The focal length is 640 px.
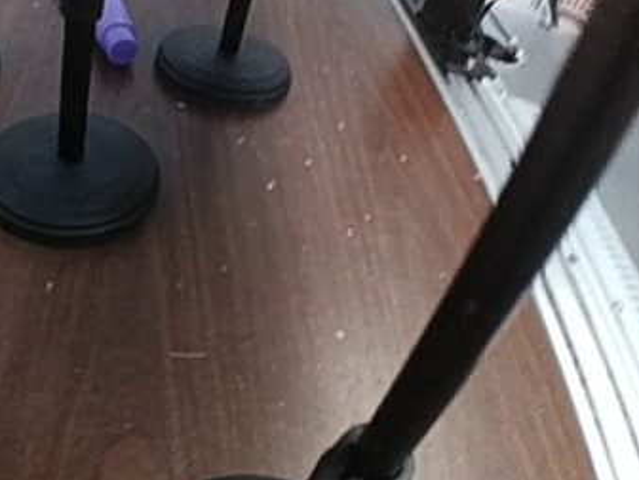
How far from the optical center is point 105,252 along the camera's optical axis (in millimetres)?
343

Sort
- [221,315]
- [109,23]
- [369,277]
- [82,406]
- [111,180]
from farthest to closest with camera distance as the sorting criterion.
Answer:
[109,23] → [369,277] → [111,180] → [221,315] → [82,406]

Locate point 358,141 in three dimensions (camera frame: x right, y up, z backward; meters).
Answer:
(0.031, 0.076, -0.497)

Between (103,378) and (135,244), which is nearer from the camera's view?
(103,378)

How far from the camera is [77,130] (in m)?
0.341

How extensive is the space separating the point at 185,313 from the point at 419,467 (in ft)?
0.482

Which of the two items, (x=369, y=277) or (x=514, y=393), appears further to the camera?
(x=369, y=277)

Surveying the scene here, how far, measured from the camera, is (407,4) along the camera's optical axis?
734 mm

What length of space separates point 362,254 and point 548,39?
59.2 cm

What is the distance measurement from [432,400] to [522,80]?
2.123 ft

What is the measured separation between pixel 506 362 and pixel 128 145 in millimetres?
271

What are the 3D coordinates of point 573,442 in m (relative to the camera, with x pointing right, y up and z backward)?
(0.157, -0.118, -0.356)

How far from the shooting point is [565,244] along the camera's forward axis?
490 mm

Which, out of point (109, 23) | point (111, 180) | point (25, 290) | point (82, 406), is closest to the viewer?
point (82, 406)

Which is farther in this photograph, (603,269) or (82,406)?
(603,269)

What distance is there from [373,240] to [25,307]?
222 mm

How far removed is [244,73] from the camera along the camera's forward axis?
1.605ft

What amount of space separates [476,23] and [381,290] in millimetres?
413

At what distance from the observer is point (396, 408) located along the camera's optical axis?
4.71 inches

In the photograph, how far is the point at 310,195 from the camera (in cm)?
43.3

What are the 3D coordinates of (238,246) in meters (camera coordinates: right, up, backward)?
(-0.048, -0.004, -0.378)

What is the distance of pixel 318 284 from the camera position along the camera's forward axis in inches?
14.82

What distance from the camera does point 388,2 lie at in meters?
0.736
